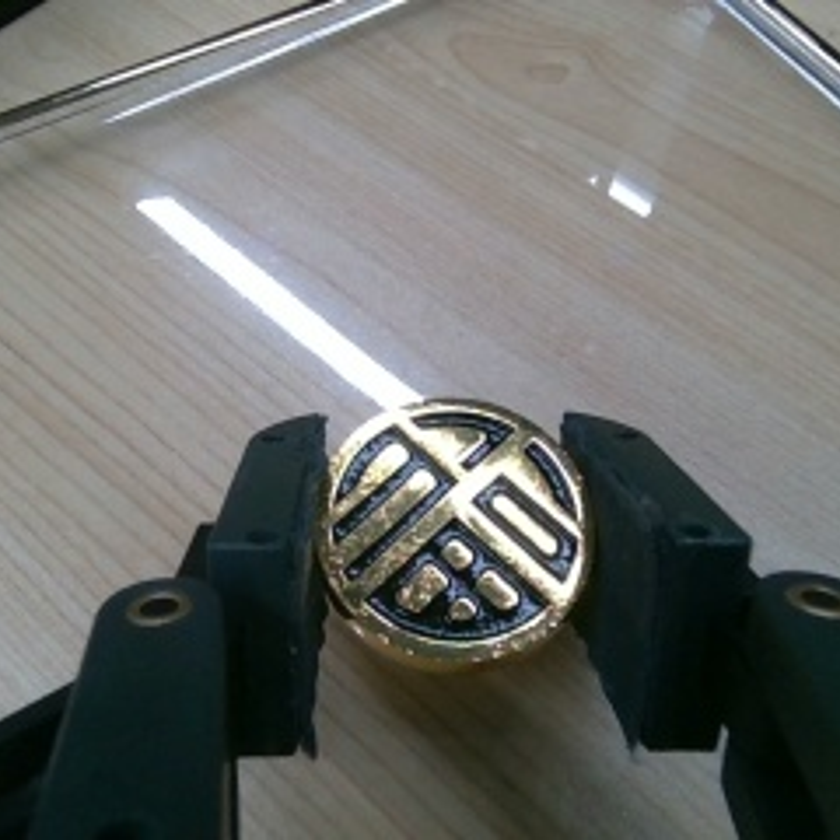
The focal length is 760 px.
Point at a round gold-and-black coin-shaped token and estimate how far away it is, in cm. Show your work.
Location: (453, 551)
Opposite edges: (320, 535), (586, 535)
Size in the image = 586 - 320 = 266 px
Real size ≈ 2.6 cm
Distance from the camera = focal length * real size / size in the image = 760 * 2.6 / 266 = 7.4 cm
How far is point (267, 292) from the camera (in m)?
0.14
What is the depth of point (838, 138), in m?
0.15
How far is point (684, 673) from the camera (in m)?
0.07
